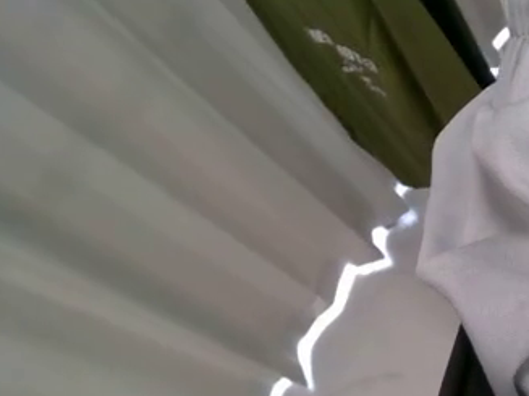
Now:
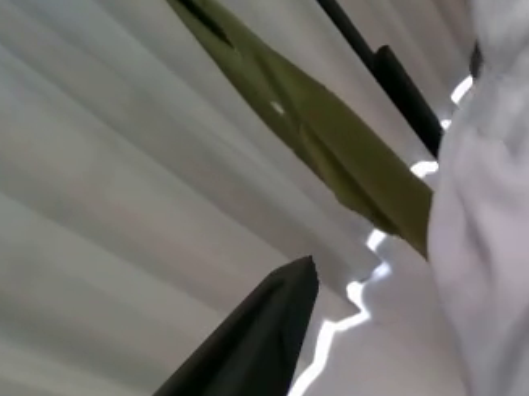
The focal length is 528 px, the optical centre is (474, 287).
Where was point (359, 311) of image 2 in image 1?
[383, 257]
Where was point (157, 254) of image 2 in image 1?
[187, 182]
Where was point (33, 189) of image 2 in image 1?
[67, 104]
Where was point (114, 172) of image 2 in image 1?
[148, 93]
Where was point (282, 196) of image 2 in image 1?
[314, 133]
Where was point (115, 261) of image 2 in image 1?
[146, 184]
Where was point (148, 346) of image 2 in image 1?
[173, 273]
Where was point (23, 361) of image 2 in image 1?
[54, 276]
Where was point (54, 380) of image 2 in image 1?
[82, 298]
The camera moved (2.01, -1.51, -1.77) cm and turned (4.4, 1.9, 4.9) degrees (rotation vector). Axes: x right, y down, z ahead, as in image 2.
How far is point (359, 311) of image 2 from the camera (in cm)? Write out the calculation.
Match in image 1: (383, 257)
Lens distortion: small
Without the rotation = (383, 257) rotated by (-4.4, -1.9, -4.9) degrees = (364, 306)
Shift in x = 364 - 359 = 5 px, too small to triangulate
Depth ≈ 161.2 cm
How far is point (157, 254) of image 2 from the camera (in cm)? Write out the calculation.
Match in image 1: (187, 182)
Lens distortion: small
Without the rotation = (187, 182) rotated by (-4.4, -1.9, -4.9) degrees = (161, 248)
Shift in y = 248 - 254 = -6 px, too small to triangulate
Depth ≈ 117.4 cm
